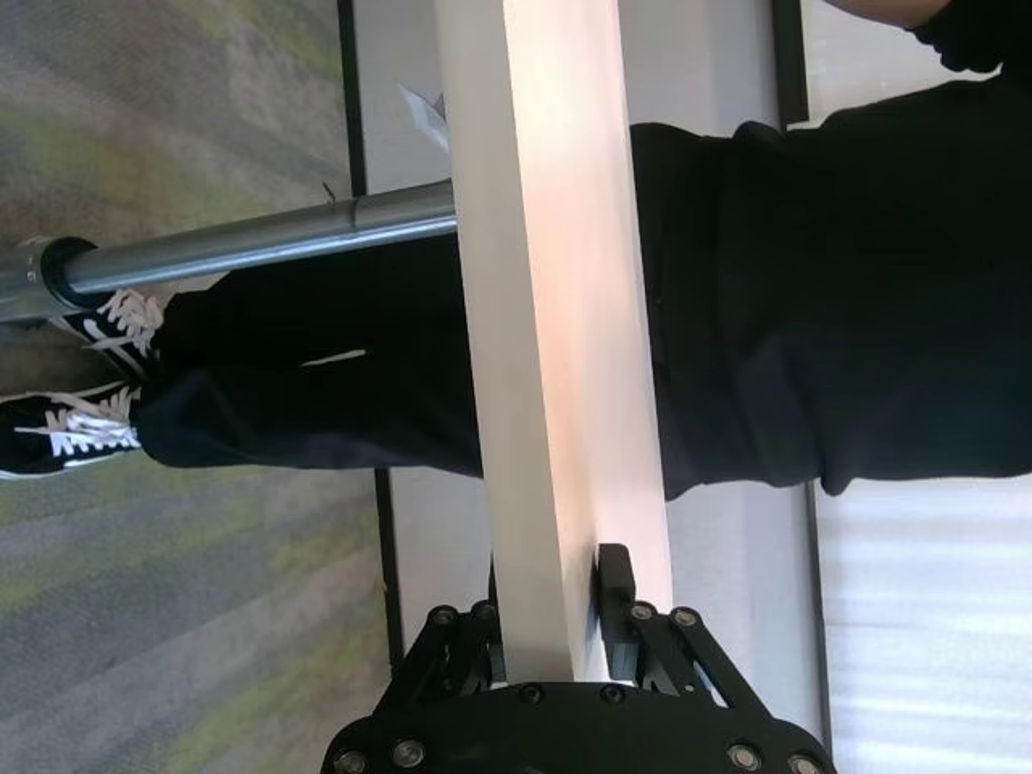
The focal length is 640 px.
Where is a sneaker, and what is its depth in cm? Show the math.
Position in the image: (52, 431)
Edge pixels: (64, 394), (73, 466)
Span in the image = sqrt((73 - 64)^2 + (466 - 394)^2) = 73 px
Physical span ≈ 8.9 cm
Depth = focal length * physical span / span in the image = 640 * 8.9 / 73 = 78.0 cm
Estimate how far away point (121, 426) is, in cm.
80.3
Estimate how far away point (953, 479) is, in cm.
119.0
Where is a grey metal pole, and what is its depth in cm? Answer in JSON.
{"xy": [44, 281], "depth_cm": 40.2}
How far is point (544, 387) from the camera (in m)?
0.129
